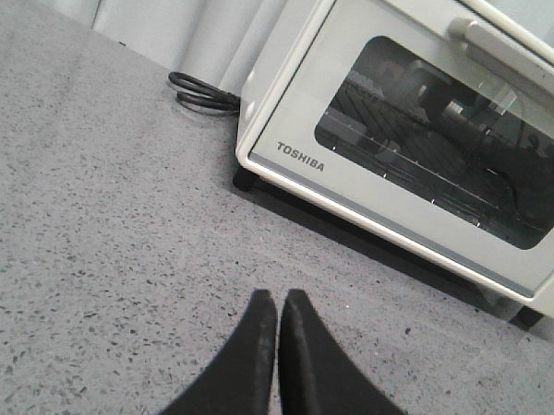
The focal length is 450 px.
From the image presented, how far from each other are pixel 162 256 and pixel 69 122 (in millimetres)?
145

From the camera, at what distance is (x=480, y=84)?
1.062 feet

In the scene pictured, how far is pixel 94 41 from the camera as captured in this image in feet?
1.665

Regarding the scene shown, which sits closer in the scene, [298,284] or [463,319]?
[298,284]

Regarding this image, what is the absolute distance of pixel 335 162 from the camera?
349mm

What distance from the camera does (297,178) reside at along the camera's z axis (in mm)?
350

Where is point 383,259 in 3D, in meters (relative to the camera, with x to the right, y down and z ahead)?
(0.094, 0.046, 0.400)

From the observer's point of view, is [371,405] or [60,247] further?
[60,247]

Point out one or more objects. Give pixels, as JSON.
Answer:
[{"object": "coiled black cable", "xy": [202, 93]}]

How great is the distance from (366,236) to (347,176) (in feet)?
0.263

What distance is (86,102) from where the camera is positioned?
36.9 cm

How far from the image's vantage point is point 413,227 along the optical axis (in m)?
0.376

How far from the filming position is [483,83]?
324 mm

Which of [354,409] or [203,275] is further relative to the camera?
[203,275]

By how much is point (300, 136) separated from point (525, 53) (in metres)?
0.161

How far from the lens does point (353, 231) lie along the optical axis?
0.410m

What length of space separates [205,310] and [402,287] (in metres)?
0.195

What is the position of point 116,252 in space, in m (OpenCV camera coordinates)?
(-0.083, 0.023, 0.239)
